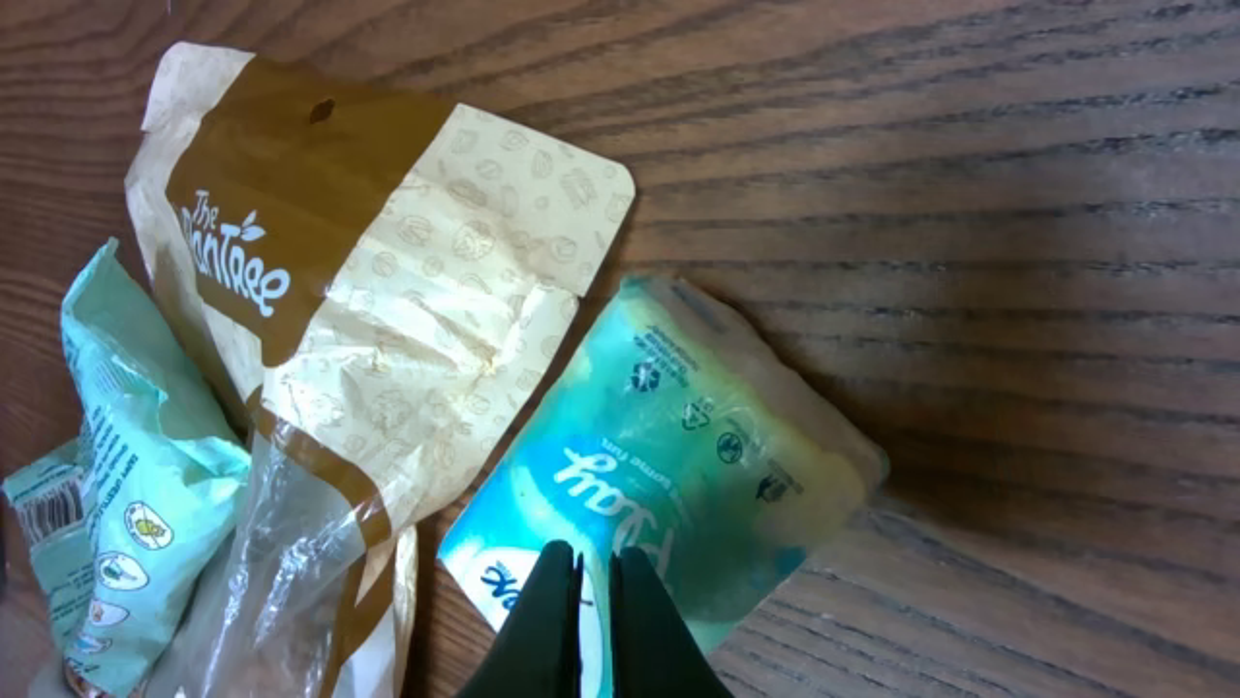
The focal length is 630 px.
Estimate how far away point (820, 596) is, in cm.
11.7
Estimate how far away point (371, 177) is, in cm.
12.8
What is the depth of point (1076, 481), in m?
0.095
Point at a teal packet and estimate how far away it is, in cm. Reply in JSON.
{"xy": [682, 456], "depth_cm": 10.0}
